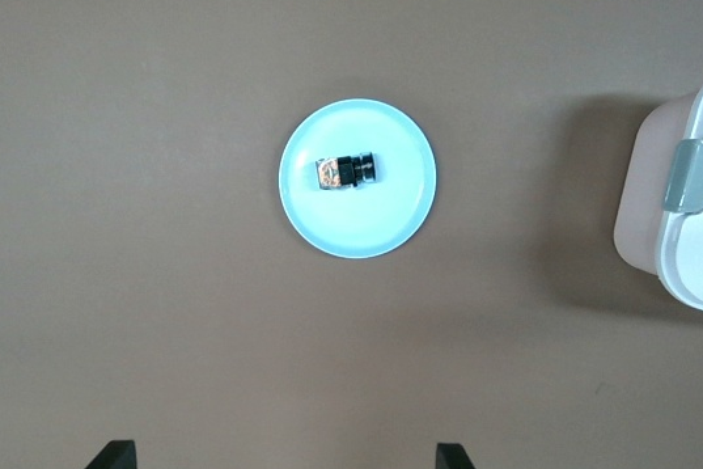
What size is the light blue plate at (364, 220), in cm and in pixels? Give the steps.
Actual size ≈ 18.6 cm
Edge pixels: (357, 98), (357, 257)
Size in the image = 257 − 98 = 159 px
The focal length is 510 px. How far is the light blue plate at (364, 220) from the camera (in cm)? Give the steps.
Distance = focal length × actual size ÷ size in the image = 510 × 18.6 ÷ 159 = 59.7 cm
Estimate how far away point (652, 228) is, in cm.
50.5
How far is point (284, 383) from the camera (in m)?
0.670
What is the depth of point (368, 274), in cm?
64.0
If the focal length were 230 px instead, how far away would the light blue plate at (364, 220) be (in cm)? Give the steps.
Distance = focal length × actual size ÷ size in the image = 230 × 18.6 ÷ 159 = 26.9 cm
